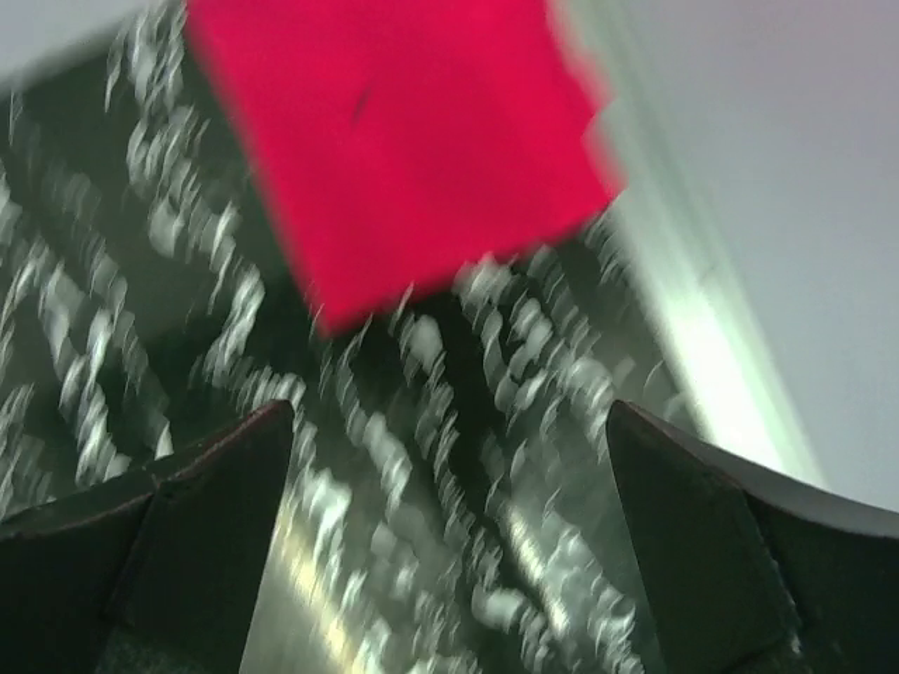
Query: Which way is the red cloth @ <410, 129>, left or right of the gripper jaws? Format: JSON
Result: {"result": "left"}
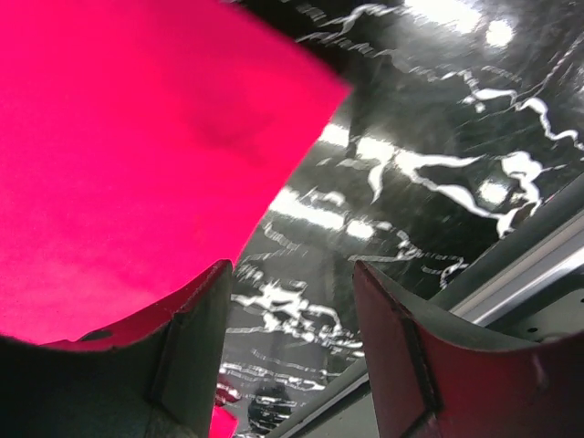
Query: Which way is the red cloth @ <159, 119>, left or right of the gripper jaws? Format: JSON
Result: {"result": "left"}
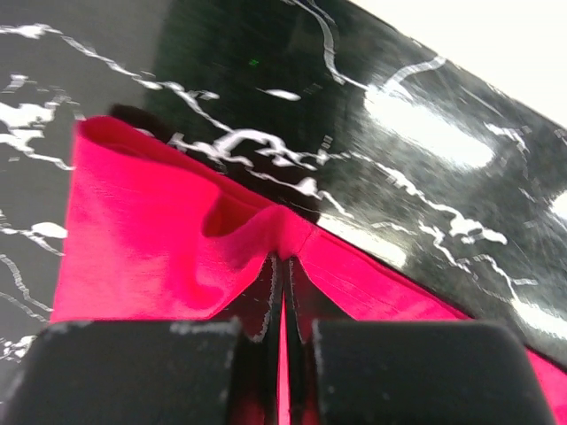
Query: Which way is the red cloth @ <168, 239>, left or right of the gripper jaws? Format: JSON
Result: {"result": "left"}
